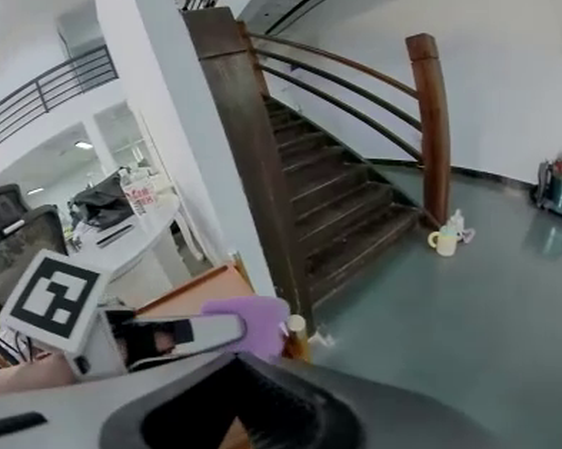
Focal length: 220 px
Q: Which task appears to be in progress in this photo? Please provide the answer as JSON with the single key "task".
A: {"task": "manipulating a purple object with a gripper"}
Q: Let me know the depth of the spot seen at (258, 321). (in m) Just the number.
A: 0.19
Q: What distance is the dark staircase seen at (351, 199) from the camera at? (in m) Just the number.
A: 1.63
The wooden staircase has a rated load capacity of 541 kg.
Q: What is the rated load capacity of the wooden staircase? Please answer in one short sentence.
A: The rated load capacity of the wooden staircase is 541 kg.
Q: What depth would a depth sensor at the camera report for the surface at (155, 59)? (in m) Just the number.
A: 0.40
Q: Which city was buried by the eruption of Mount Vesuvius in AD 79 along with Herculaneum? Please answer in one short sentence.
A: The city of Pompeii was buried along with Herculaneum.
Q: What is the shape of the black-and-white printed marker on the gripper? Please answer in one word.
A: Square
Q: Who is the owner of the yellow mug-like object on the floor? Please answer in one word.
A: Unknown
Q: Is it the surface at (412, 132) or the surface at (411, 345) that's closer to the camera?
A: surface at (411, 345)
